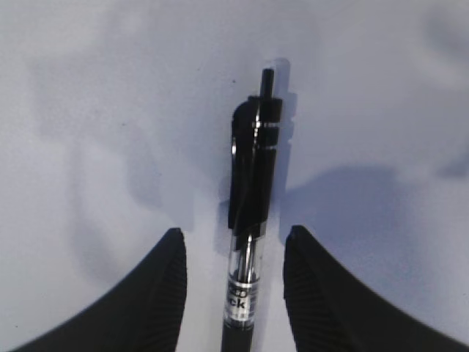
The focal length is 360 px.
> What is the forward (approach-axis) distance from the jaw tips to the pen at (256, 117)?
8 millimetres
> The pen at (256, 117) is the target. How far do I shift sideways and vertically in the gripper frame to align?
8 millimetres right / 39 millimetres up
